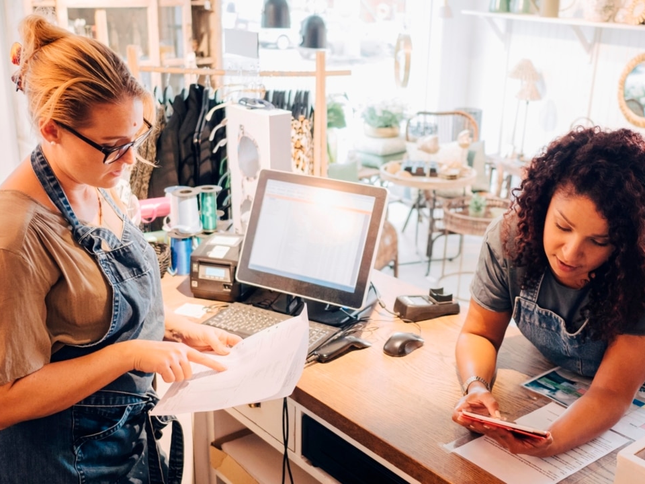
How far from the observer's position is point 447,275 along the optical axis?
481 cm

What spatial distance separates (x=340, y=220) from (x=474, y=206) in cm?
281

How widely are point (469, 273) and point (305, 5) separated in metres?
2.98

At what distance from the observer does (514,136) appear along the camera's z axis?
6.35m

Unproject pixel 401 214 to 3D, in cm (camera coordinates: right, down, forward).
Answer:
(78, -27, 672)

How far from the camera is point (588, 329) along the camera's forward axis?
58.4 inches

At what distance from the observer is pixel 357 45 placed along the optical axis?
6.56 meters

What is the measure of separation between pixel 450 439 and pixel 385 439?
13 cm

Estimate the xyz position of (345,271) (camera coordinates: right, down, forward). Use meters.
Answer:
(0.06, 0.08, 1.84)

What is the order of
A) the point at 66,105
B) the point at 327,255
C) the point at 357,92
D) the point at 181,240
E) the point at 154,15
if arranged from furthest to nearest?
1. the point at 357,92
2. the point at 154,15
3. the point at 181,240
4. the point at 327,255
5. the point at 66,105

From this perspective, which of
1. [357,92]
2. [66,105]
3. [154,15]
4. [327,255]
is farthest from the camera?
[357,92]

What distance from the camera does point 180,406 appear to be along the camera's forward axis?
52.9 inches

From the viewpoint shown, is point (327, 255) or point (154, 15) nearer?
point (327, 255)

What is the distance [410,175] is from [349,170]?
0.57m

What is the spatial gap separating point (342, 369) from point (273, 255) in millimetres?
432

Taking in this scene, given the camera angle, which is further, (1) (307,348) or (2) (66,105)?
(1) (307,348)

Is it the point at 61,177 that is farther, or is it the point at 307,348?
the point at 307,348

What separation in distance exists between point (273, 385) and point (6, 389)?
1.60 ft

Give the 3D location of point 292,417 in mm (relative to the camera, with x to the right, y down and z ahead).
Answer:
(-72, 424, 1661)

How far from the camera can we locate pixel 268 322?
186cm

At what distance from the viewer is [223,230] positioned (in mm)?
2412

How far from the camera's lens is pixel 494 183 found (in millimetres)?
6488

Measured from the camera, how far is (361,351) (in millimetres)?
1744
